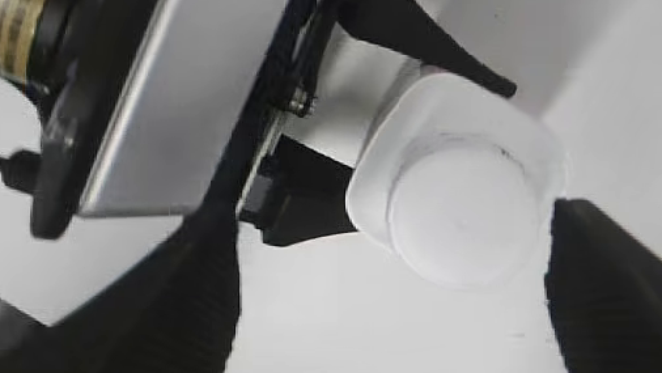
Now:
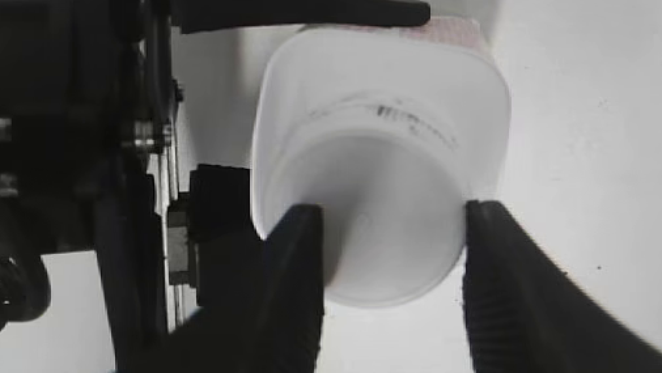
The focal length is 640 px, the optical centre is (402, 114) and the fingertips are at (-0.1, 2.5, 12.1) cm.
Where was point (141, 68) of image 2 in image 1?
[297, 47]
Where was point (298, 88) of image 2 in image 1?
[431, 112]
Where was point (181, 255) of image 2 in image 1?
[258, 199]
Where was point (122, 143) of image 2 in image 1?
[281, 98]
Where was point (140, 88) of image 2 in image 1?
[295, 63]
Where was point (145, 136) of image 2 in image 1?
[299, 101]
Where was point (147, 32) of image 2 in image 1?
[310, 22]
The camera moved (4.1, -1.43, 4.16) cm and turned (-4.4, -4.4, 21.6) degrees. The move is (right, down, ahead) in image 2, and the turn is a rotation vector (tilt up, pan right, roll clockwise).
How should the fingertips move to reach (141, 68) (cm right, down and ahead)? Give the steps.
Match in image 1: (297, 47)
Lens distortion: small
With the camera's turn undone = (297, 47) rotated by (4.4, 4.4, -21.6) degrees = (319, 33)
Parallax in x = 319 − 141 = 178 px
Pixels from centre = 319 − 402 = -83 px
Depth = (focal length × move right − pixels from centre × move ahead) / parallax = (640 × 4.1 − (-83) × 4.16) / 178 = (2624 − (-345.28)) / 178 = 2969.28 / 178 = 16.7 cm
Right of the camera = (x − centre x) × depth / focal length = (141 − 402) × 16.7 / 640 = -6.8 cm
Down from the camera = (y − centre y) × depth / focal length = (68 − 114) × 16.7 / 640 = -1.2 cm
From the fingertips = (right, down, depth) − fingertips = (-6.8, -1.2, 16.7) − (-0.1, 2.5, 12.1) = (-6.7, -3.7, 4.6) cm
Between the fingers? no
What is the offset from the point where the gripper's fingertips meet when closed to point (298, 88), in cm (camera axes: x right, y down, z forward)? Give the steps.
Match in image 1: (431, 112)
Lens distortion: small
With the camera's turn undone = (431, 112) rotated by (4.4, 4.4, -21.6) degrees = (468, 44)
Parallax in x = 468 − 298 = 170 px
Pixels from centre = 468 − 402 = 66 px
Depth = (focal length × move right − pixels from centre × move ahead) / parallax = (640 × 4.1 − 66 × 4.16) / 170 = (2624 − 274.56) / 170 = 2349.44 / 170 = 13.8 cm
Right of the camera = (x − centre x) × depth / focal length = (298 − 402) × 13.8 / 640 = -2.2 cm
Down from the camera = (y − centre y) × depth / focal length = (88 − 114) × 13.8 / 640 = -0.6 cm
From the fingertips = (right, down, depth) − fingertips = (-2.2, -0.6, 13.8) − (-0.1, 2.5, 12.1) = (-2.1, -3.1, 1.7) cm
Between the fingers? no
